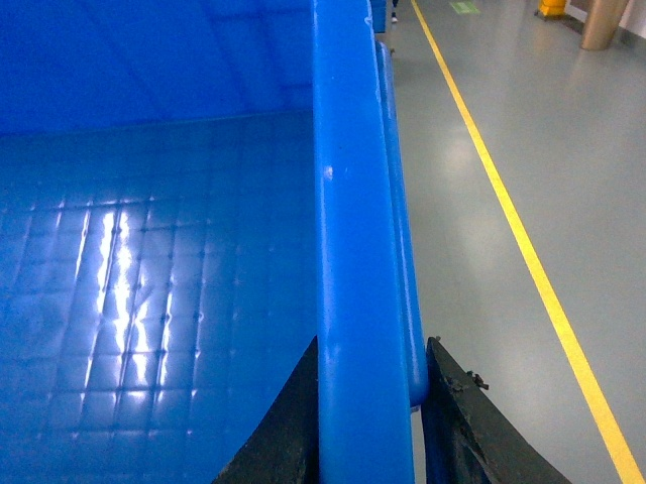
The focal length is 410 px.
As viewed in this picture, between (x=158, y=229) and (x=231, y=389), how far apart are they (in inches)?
4.58

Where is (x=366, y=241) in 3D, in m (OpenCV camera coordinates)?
(0.007, -0.002, 0.078)

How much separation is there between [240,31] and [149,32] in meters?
0.051

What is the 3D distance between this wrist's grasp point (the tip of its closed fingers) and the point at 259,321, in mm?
145

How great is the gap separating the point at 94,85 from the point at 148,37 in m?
0.069

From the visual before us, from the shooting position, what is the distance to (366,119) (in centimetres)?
8.9

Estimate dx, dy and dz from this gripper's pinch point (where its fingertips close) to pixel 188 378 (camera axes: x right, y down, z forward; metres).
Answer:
(-0.090, 0.051, 0.129)

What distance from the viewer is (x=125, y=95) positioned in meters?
0.275

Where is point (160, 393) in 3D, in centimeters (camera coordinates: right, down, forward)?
(-9.6, 8.2, 22.9)

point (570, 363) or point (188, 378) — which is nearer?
point (188, 378)

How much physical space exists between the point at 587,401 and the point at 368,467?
4.367ft

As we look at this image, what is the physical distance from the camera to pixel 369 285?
0.075m

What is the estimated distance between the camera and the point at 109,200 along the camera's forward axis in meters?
0.277

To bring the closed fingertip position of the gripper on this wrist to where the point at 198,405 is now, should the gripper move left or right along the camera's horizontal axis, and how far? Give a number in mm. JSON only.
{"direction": "left", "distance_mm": 82}

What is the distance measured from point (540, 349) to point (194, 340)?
125.0cm

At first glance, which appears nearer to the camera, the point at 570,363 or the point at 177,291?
the point at 177,291

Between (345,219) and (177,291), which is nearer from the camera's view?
(345,219)

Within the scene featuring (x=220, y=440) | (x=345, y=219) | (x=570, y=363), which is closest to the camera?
(x=345, y=219)

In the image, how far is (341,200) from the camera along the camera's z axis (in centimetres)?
8.1

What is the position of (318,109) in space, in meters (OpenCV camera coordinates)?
(-0.003, -0.032, 0.091)

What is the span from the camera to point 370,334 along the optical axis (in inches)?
2.84

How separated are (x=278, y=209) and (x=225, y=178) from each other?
0.141 ft

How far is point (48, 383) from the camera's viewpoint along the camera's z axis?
24.0cm

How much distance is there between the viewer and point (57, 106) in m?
0.285

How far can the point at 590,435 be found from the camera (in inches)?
42.22

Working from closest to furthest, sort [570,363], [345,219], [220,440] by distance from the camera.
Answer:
1. [345,219]
2. [220,440]
3. [570,363]

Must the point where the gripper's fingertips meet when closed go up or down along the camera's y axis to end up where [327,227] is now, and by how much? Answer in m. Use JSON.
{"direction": "up", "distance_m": 0.027}
